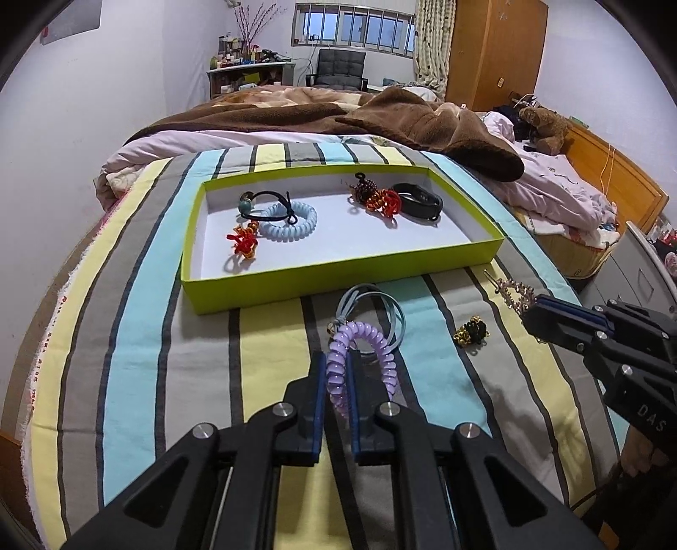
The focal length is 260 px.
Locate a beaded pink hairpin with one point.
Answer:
(514, 294)

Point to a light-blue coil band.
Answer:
(306, 224)

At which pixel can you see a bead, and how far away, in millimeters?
(245, 207), 236 millimeters

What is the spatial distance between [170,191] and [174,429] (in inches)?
11.78

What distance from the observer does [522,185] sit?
57.2 centimetres

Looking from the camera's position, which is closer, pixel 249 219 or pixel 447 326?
pixel 447 326

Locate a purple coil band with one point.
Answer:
[364,360]

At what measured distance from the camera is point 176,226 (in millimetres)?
231

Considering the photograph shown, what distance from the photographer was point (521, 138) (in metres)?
1.07

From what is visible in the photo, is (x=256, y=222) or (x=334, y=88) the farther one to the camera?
(x=334, y=88)

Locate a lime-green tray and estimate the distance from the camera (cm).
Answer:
(339, 277), 18.1 cm

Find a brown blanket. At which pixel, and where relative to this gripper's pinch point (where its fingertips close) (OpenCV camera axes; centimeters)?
(423,123), offset (25.1, -50.7, 45.8)

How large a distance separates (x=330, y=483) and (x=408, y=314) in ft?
0.42

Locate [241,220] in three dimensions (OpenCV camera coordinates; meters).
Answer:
(-0.091, -0.070, 0.239)

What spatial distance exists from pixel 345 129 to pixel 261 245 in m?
0.55

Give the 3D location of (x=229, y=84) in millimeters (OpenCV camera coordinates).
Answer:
(-989, -1954, 1724)

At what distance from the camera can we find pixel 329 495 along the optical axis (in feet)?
0.34

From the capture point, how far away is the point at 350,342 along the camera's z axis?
0.14 metres

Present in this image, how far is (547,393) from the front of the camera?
0.14 meters

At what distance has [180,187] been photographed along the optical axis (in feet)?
0.94

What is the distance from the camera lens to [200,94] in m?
1.54

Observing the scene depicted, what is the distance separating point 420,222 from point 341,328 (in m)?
0.18

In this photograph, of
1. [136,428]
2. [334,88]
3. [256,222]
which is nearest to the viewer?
[136,428]
